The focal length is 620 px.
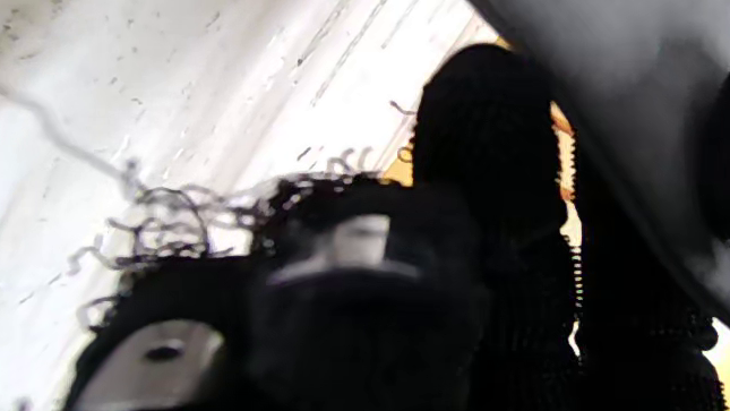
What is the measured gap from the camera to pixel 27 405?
298 mm

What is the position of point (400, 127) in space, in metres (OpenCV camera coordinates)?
(0.031, -0.066, 0.522)

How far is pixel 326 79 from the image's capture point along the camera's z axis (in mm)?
328

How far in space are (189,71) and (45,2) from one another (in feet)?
0.21

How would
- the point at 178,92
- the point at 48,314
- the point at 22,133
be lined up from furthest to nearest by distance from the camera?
the point at 48,314, the point at 178,92, the point at 22,133

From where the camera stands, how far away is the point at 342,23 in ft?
0.97

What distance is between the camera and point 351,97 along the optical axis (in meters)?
0.37

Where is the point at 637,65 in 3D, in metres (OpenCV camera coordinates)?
(0.043, -0.022, 0.091)

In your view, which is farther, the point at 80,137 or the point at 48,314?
the point at 48,314

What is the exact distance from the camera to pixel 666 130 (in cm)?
9.0

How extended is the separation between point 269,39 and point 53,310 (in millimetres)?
130

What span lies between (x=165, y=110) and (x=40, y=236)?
0.06m

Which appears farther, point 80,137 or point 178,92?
point 178,92

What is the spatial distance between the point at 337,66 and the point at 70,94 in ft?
0.51

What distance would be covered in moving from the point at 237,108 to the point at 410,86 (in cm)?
21.8

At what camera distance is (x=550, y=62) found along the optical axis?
0.09 meters

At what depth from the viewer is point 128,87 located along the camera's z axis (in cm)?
20.6

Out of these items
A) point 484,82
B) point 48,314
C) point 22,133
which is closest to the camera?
point 484,82

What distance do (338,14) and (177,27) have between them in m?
0.10

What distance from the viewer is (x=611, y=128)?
0.09 m

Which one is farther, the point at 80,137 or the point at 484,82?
the point at 80,137

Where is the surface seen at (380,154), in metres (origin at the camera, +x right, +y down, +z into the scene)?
(0.016, -0.043, 0.529)

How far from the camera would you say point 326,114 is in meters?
0.36
